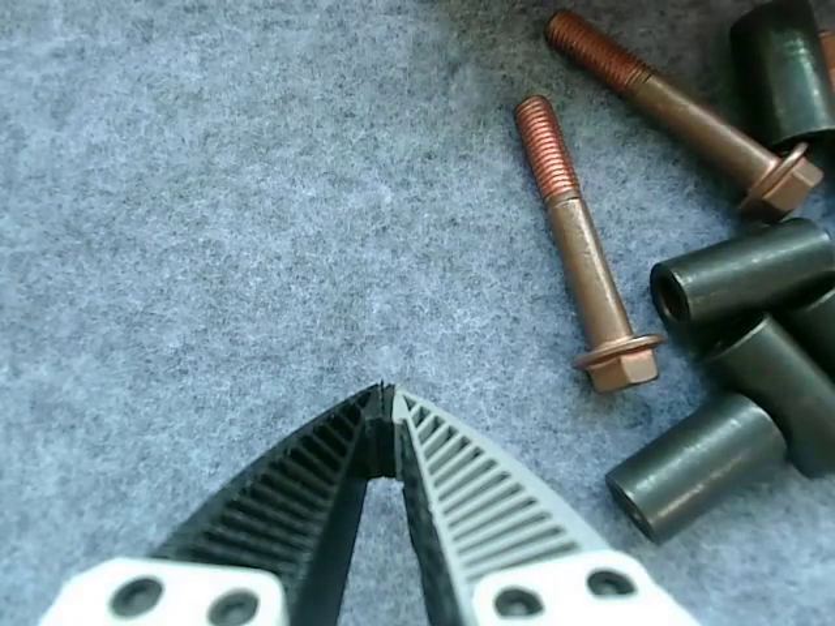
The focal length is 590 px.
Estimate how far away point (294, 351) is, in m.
0.135
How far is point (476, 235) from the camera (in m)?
0.138
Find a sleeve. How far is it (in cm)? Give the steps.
Pixel: (698, 464)
Endpoints: (628, 515), (769, 416)
Span in pixels = sqrt((769 - 628)^2 + (515 - 416)^2) = 172 px
True span: about 3.3 cm
Depth = focal length * true span / span in pixels = 590 * 3.3 / 172 = 11.3 cm
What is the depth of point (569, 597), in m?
0.070
